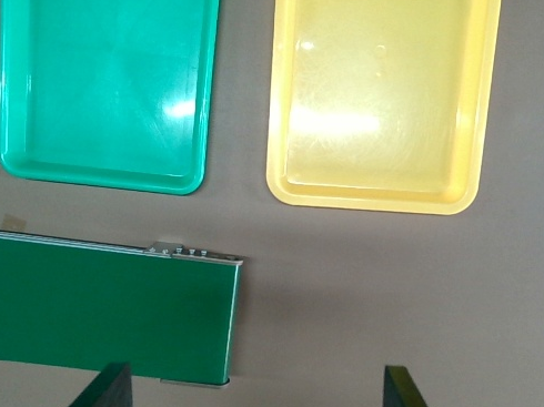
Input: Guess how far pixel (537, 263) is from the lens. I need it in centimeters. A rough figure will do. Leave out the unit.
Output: 56
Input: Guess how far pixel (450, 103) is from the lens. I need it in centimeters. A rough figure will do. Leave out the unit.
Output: 54
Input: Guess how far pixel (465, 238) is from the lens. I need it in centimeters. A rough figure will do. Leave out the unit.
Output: 56
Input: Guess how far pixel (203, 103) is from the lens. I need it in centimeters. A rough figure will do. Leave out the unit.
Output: 54
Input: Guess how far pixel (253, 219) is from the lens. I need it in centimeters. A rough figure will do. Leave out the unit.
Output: 56
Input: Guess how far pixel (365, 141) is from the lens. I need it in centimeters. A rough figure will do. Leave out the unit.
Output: 55
